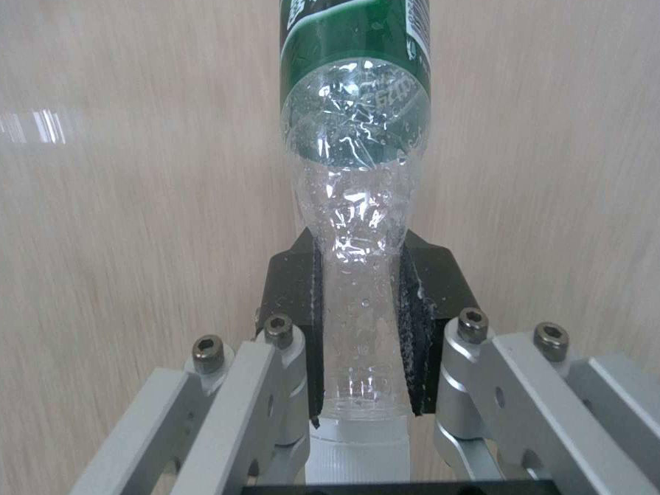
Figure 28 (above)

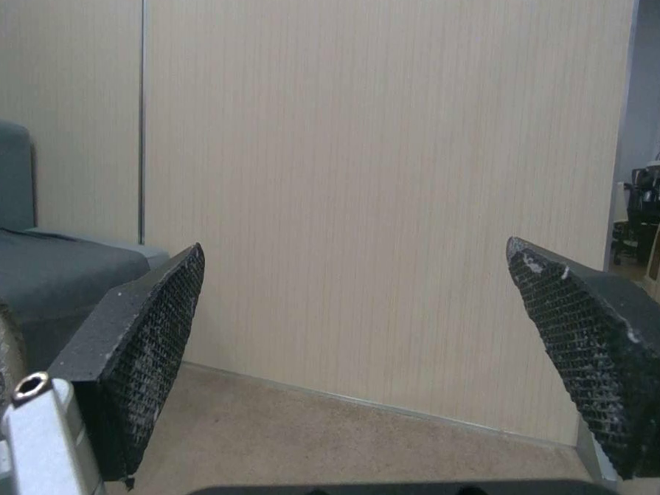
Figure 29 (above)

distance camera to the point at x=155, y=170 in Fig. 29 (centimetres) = 105.8
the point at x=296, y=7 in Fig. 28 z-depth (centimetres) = 12.0
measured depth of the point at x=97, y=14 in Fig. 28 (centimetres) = 31.7
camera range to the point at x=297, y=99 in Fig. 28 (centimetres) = 11.7
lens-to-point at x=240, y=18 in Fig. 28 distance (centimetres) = 29.2
